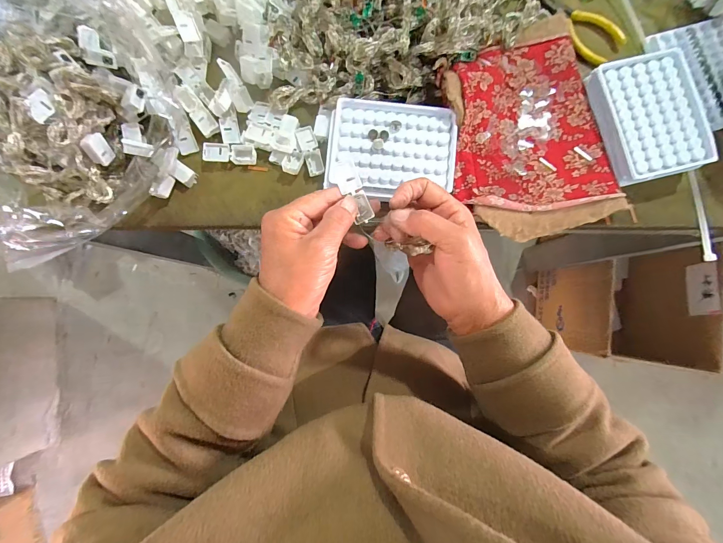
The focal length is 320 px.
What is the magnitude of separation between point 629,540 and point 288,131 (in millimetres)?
408

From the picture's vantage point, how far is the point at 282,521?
0.601ft

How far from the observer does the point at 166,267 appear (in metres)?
1.040

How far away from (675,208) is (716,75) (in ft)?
0.518

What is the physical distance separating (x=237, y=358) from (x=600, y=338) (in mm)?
836

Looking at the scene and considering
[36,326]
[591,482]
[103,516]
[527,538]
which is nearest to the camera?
[527,538]

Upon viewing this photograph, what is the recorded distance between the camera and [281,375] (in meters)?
0.257

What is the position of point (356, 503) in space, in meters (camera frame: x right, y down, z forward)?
(-0.003, 0.136, 0.190)

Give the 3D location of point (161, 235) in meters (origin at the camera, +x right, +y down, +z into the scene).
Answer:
(-0.436, -0.080, 0.705)

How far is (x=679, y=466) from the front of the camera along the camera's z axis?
0.985 metres

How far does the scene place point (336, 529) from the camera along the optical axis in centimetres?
17.9

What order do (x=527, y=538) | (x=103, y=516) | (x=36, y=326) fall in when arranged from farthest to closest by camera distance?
1. (x=36, y=326)
2. (x=103, y=516)
3. (x=527, y=538)

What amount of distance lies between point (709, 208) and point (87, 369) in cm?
143.8

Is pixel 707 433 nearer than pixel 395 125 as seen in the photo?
No

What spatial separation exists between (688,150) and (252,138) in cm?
46.0

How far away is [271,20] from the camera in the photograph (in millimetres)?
346

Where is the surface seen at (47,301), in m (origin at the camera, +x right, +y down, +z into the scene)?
(-0.944, 0.089, 0.972)

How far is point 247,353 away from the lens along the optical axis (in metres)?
0.234

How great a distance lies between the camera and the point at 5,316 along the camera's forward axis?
0.841 meters

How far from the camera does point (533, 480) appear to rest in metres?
0.194

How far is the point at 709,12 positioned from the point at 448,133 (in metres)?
0.347

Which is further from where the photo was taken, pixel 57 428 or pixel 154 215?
pixel 57 428

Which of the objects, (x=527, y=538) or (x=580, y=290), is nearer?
(x=527, y=538)
